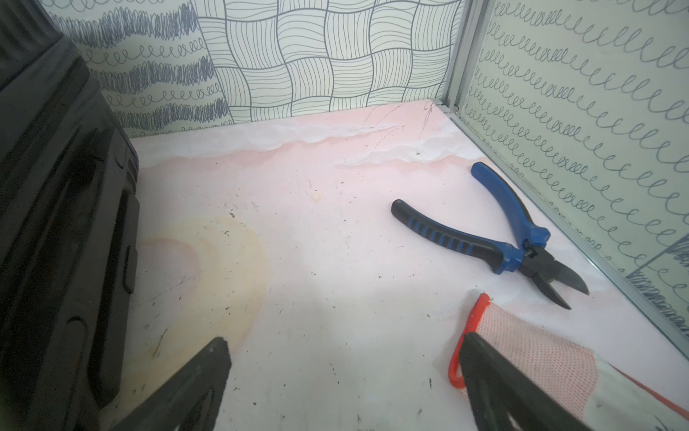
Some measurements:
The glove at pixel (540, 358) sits 5 in from the gripper's fingertips.
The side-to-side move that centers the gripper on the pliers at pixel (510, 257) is 5 in right.
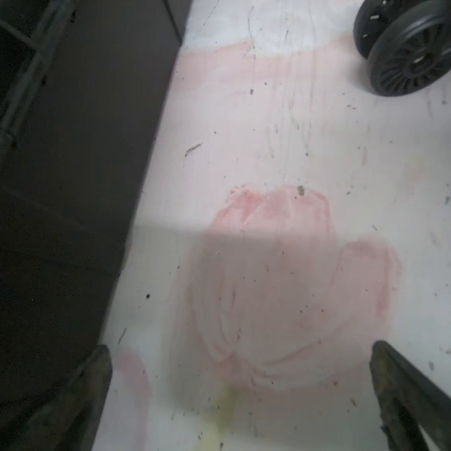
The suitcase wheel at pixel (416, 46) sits 7 in from the gripper's fingertips.
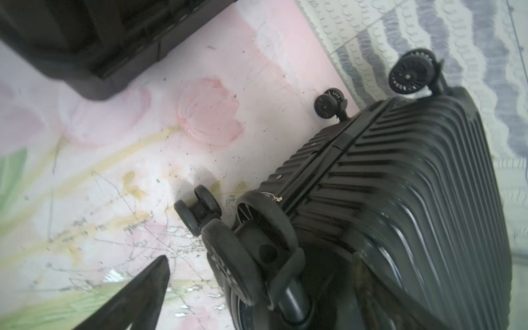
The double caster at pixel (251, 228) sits 1 in from the gripper's fingertips.
